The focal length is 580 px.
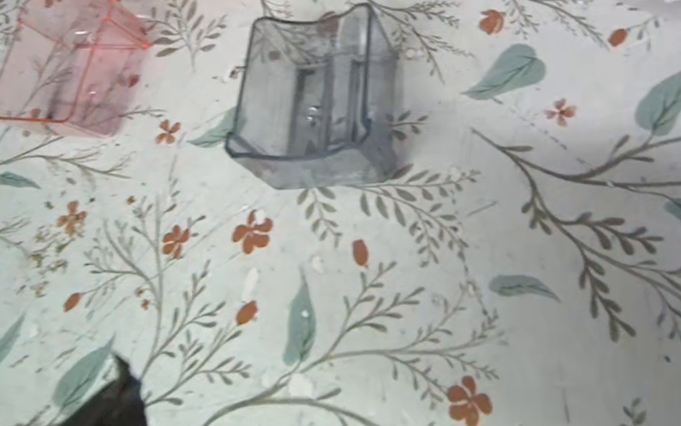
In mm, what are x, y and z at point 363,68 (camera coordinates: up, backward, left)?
(61, -250, -11)

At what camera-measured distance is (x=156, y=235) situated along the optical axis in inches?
10.64

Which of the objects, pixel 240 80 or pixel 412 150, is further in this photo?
pixel 240 80

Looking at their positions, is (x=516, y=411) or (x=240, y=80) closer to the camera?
(x=516, y=411)

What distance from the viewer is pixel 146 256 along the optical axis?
26.9 centimetres

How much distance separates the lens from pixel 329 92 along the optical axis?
25.5cm

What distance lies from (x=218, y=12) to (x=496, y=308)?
193mm

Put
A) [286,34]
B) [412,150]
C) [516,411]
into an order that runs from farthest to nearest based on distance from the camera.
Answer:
[286,34]
[412,150]
[516,411]

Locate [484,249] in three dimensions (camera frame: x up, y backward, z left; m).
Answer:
(-0.012, -0.215, -0.054)

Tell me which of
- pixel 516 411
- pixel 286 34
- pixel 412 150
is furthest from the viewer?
pixel 286 34

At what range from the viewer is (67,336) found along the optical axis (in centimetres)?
27.2

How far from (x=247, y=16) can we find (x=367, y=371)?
6.58 inches

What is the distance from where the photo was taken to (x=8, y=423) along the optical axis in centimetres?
27.1

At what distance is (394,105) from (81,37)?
185mm

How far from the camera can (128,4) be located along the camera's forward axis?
1.040 ft

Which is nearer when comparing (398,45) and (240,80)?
(398,45)

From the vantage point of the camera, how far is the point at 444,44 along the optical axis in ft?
0.791

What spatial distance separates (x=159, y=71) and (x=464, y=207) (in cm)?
16.9

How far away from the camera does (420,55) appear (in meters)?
0.244

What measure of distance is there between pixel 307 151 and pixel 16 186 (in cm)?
15.1

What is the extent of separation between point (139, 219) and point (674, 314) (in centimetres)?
21.9

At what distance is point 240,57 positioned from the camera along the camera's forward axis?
28.0 cm

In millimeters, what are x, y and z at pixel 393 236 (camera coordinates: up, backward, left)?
(-7, -230, -22)
